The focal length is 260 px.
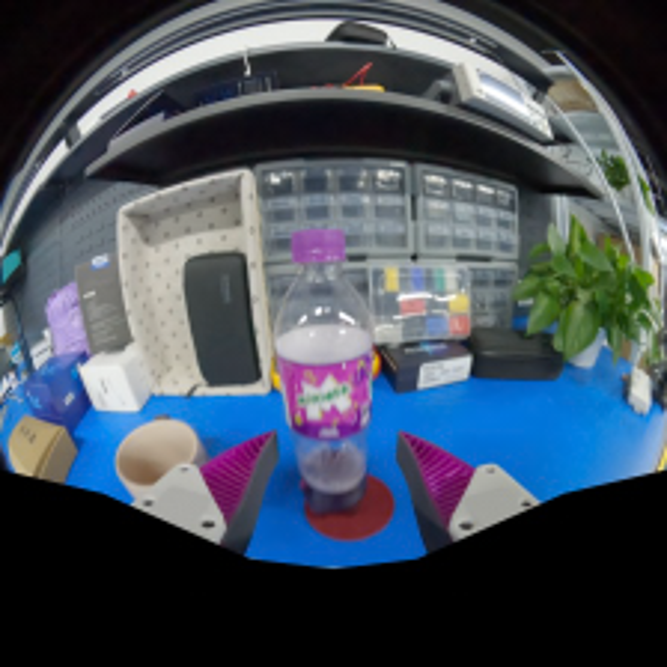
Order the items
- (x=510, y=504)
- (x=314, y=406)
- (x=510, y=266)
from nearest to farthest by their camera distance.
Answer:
1. (x=510, y=504)
2. (x=314, y=406)
3. (x=510, y=266)

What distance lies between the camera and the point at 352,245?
1.449ft

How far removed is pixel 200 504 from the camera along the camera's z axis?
0.070 metres

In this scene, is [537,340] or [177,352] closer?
[537,340]

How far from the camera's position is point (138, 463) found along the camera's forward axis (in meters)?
0.175

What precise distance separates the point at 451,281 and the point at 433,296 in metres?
0.048

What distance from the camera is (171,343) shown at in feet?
1.462

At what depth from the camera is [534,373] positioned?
36.3 centimetres

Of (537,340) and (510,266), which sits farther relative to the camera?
(510,266)

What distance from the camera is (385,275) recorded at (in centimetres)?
42.5

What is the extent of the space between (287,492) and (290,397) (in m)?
0.156

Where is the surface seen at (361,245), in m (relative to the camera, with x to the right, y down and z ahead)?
(0.048, -0.154, 0.443)

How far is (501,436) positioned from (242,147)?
68.3cm

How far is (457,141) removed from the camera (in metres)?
0.355

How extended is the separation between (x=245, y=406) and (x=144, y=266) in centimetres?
31.8

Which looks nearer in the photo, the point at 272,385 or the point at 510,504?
the point at 510,504

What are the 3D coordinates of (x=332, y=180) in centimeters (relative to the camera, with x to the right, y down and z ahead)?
(-0.4, -26.2, 39.4)

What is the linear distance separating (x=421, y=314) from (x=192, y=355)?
439 mm

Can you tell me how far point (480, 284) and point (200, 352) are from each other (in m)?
0.557

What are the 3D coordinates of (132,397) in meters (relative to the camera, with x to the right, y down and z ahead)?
(-0.348, 0.112, 0.335)

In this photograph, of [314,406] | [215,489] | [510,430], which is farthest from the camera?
[510,430]

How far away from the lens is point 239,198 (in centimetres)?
36.8

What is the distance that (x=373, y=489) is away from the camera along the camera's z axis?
227 mm
